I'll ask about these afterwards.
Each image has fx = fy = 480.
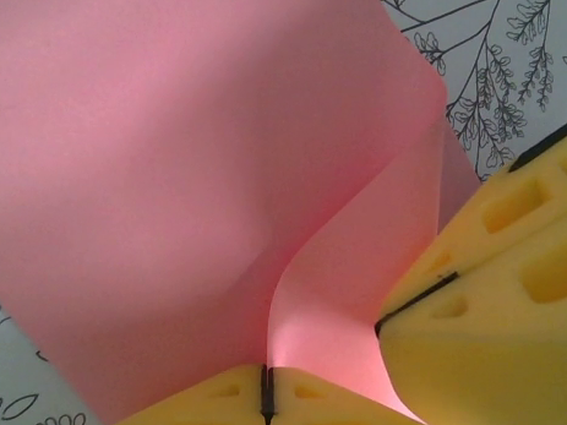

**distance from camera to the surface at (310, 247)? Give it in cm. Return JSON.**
{"answer_cm": 9.9}

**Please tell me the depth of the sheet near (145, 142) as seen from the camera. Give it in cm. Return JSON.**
{"answer_cm": 8.7}

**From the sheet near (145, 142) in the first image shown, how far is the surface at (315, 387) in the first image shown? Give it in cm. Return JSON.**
{"answer_cm": 5.3}

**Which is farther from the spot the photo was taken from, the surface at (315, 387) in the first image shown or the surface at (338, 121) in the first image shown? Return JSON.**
{"answer": "surface at (338, 121) in the first image shown"}

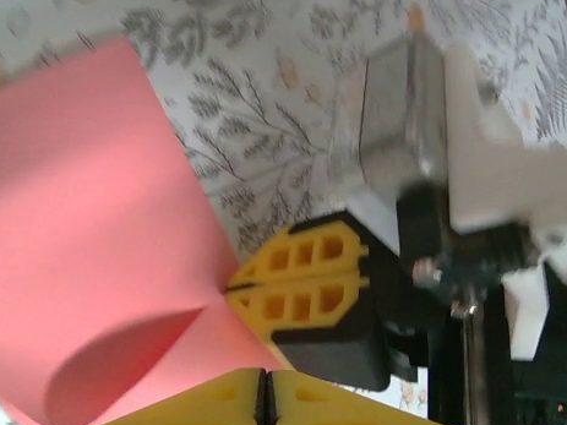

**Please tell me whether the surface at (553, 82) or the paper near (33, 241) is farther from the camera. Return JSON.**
{"answer": "surface at (553, 82)"}

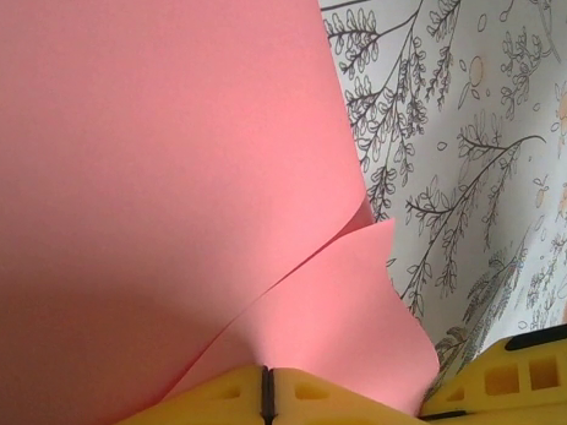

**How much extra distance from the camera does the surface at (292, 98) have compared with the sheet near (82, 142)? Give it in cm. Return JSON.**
{"answer_cm": 2.8}

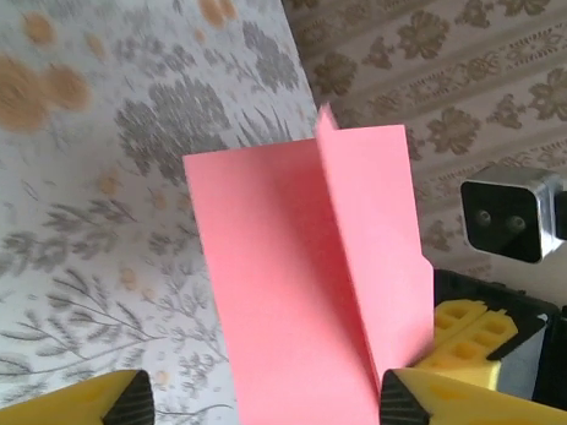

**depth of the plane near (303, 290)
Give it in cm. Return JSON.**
{"answer_cm": 16.7}

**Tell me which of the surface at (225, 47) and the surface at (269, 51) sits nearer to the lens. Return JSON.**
{"answer": "surface at (225, 47)"}

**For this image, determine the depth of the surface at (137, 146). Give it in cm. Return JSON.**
{"answer_cm": 34.5}

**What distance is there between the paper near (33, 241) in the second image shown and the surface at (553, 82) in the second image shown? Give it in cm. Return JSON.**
{"answer_cm": 51.0}

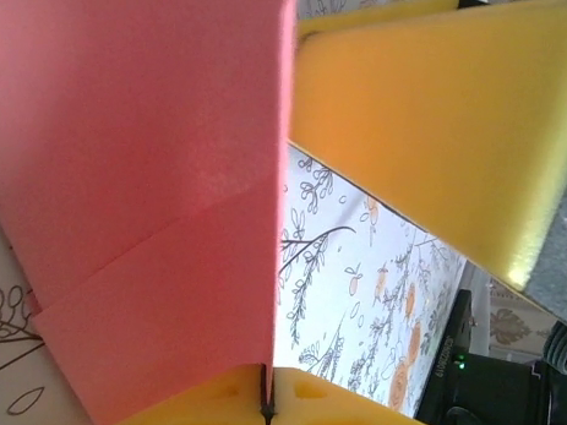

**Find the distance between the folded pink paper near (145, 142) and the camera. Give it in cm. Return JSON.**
{"answer_cm": 7.3}

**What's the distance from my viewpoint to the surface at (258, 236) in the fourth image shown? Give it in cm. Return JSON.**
{"answer_cm": 16.5}

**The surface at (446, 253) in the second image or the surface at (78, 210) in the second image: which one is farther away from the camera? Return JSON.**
{"answer": "surface at (78, 210) in the second image"}

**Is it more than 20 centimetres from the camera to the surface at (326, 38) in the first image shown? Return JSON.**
{"answer": false}

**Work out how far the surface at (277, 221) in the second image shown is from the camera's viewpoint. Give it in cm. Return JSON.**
{"answer_cm": 22.1}

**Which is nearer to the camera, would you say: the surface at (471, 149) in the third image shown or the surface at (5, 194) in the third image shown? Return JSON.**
{"answer": "surface at (5, 194) in the third image shown"}

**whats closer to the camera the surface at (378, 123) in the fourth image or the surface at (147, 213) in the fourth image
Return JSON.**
{"answer": "surface at (147, 213) in the fourth image"}

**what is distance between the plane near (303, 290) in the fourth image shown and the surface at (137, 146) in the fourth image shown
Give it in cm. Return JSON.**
{"answer_cm": 22.4}

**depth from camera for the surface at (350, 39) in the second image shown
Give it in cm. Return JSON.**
{"answer_cm": 26.2}

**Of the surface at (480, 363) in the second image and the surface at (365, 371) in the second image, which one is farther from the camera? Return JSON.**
{"answer": "surface at (365, 371) in the second image"}

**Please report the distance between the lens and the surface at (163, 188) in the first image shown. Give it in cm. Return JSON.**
{"answer_cm": 8.8}

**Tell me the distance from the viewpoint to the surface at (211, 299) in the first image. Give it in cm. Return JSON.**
{"answer_cm": 9.1}

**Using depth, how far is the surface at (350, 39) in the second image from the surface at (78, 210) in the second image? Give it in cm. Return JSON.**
{"answer_cm": 17.6}

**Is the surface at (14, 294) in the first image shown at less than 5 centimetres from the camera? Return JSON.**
{"answer": false}

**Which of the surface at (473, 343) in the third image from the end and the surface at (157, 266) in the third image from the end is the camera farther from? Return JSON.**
{"answer": "surface at (473, 343) in the third image from the end"}

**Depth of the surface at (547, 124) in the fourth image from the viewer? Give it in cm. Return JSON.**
{"answer_cm": 63.4}

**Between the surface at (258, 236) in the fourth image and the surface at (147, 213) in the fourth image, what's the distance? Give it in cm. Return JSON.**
{"answer_cm": 19.2}

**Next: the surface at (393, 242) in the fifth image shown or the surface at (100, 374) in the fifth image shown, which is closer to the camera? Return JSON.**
{"answer": "surface at (100, 374) in the fifth image shown"}

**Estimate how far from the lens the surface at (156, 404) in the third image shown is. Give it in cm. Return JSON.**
{"answer_cm": 7.5}

